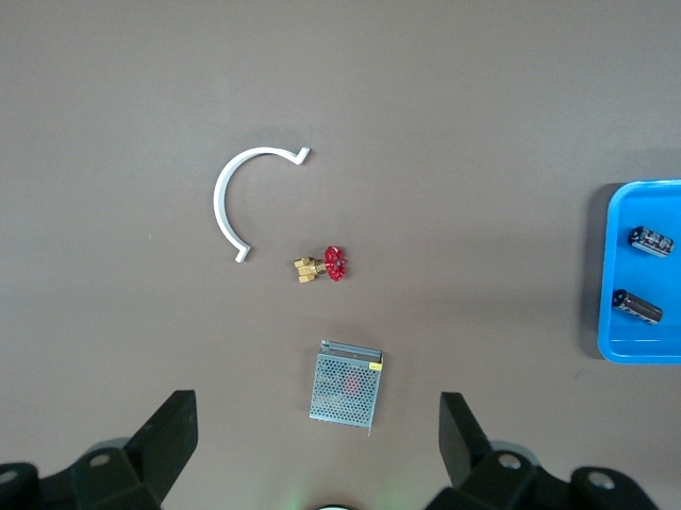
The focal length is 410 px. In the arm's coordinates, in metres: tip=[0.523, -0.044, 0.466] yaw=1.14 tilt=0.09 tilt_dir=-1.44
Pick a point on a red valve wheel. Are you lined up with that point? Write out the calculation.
Red valve wheel: at (334, 257)
Where the gripper would land: (361, 257)
Error right in the image ≈ -0.038 m
Error up in the image ≈ 0.006 m
Image right, in the arm's axes = (cos(yaw), sin(yaw)) = (cos(1.14), sin(1.14)) = (0.418, 0.909)
Image up, in the arm's axes = (-sin(yaw), cos(yaw)) = (-0.909, 0.418)
Move = error right × image right + error up × image up = -0.038 × (0.418, 0.909) + 0.006 × (-0.909, 0.418) = (-0.021, -0.032) m
New position = tip + move = (0.523, -0.044) + (-0.021, -0.032) = (0.502, -0.076) m
Length of the move = √((-0.021)² + (-0.032)²) = 0.038 m
Lined up (within 0.02 m)? 0.038 ≥ 0.02, so no
